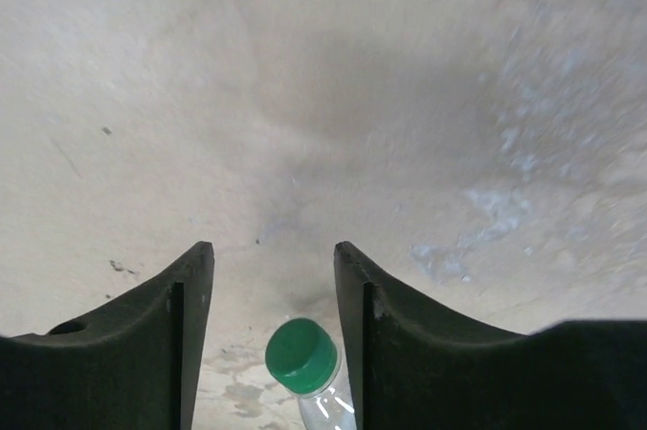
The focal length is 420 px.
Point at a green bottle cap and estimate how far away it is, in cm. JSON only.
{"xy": [301, 353], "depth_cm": 18.5}
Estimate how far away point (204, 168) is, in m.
0.17
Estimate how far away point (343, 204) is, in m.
0.18
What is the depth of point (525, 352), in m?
0.04
